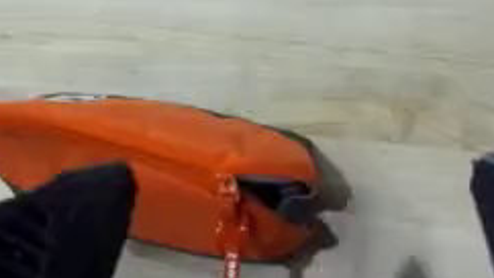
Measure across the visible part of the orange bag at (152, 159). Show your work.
Real size: about 17.1 cm
Endpoints: (41, 98), (305, 244)
Apparent size = sqrt((305 - 41)^2 + (244 - 98)^2) = 302 px
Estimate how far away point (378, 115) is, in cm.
46.1
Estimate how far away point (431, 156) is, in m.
0.443
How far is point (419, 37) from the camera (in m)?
0.469
